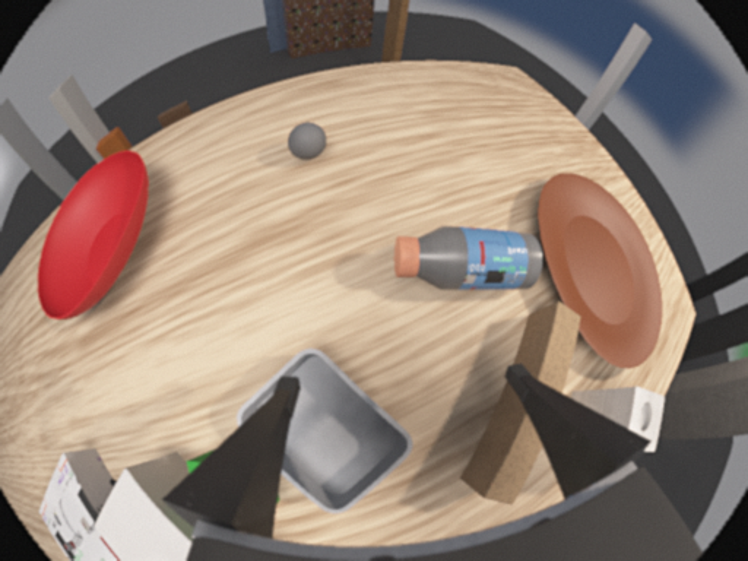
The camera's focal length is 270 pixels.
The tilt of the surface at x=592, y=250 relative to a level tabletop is 0°.
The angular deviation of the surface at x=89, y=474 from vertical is 0°.
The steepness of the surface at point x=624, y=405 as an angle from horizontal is 90°.
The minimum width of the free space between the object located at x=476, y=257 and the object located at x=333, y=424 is 7.4 centimeters.
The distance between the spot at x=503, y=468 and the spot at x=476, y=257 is 14.3 centimeters.
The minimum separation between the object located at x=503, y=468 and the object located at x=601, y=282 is 0.8 centimeters.
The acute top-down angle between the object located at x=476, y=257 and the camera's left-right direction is 1°.
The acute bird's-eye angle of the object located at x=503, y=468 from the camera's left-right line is 61°.
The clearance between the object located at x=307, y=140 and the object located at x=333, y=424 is 17.9 centimeters.
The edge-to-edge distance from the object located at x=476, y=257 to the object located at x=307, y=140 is 12.2 centimeters.
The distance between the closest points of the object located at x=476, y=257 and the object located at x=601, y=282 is 2.7 centimeters.
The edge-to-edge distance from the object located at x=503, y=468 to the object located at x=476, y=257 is 2.0 centimeters.
